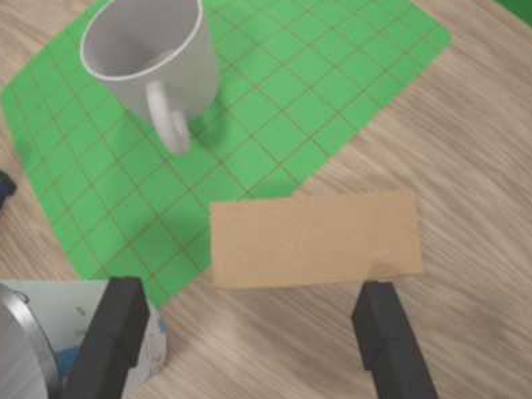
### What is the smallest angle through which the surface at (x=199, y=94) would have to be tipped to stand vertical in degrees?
4°

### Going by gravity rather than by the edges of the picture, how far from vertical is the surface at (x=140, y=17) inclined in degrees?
3°

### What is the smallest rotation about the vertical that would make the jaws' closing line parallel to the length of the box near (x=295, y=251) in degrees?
4°

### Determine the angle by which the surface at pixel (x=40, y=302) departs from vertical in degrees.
0°

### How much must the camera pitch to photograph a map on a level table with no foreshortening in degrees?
12°

